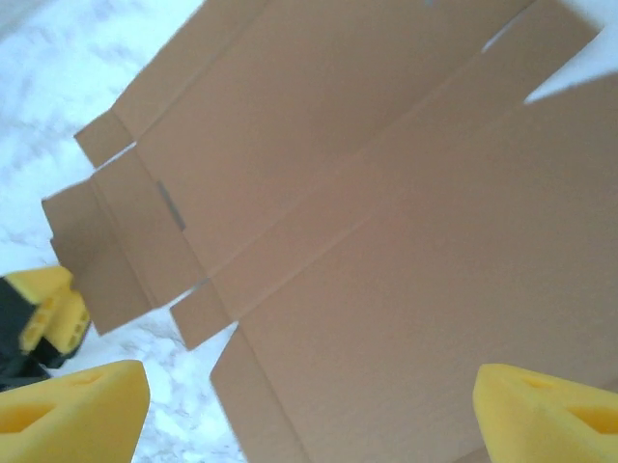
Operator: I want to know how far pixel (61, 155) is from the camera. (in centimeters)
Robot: 49.4
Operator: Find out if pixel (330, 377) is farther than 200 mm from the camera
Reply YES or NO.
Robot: YES
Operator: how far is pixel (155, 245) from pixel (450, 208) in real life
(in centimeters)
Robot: 29.1
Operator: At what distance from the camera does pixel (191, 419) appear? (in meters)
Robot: 0.356
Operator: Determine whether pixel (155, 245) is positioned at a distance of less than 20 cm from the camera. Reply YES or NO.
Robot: NO
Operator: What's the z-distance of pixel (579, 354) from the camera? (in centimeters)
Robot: 22.1
